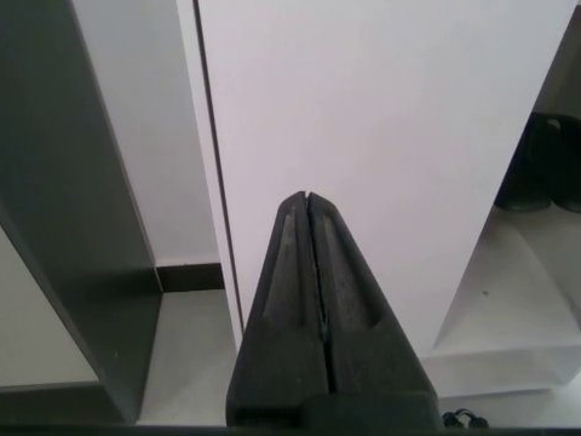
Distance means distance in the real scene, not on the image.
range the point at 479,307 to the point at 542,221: 13.8 cm
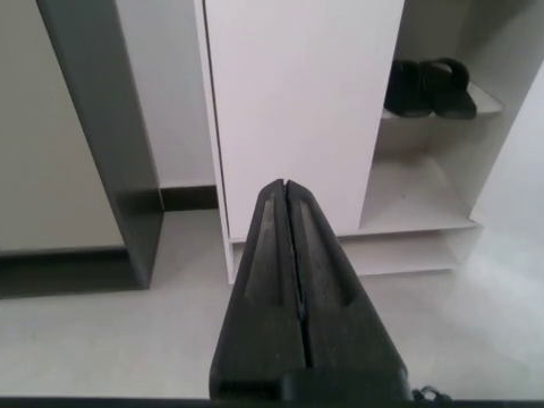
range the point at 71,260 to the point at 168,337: 20.0 cm
